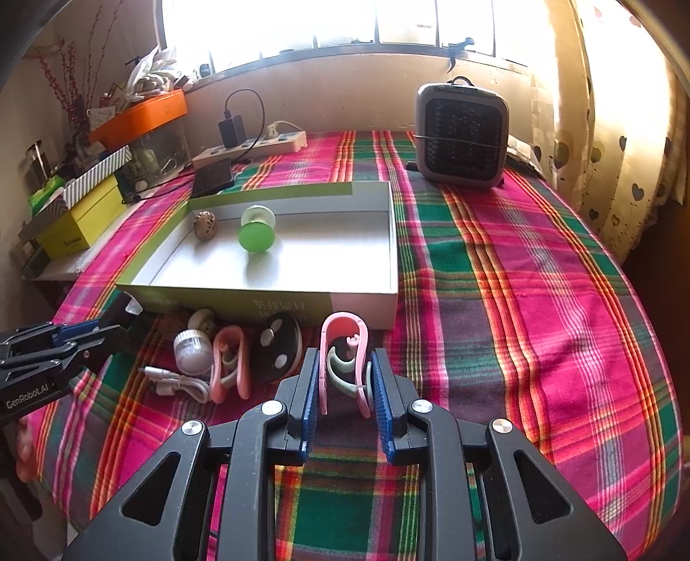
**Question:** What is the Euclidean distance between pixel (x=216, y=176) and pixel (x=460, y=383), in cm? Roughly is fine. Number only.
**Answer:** 45

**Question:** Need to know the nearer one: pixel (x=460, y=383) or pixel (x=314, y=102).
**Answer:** pixel (x=460, y=383)

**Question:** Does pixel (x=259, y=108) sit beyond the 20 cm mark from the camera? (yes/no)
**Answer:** Yes.

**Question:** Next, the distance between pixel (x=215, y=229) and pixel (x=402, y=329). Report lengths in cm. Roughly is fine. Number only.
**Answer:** 23

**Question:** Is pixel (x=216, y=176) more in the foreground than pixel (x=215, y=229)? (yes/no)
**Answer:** No.

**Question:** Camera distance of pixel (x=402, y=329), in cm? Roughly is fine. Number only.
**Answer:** 17

